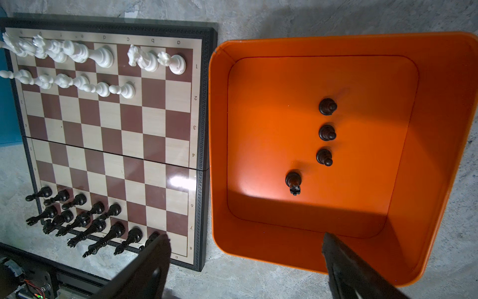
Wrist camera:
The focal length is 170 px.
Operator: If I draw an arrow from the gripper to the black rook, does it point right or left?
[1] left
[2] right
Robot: [2] right
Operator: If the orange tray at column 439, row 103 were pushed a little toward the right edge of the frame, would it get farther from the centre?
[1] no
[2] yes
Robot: [2] yes
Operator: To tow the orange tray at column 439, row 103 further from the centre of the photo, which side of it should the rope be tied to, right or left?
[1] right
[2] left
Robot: [1] right
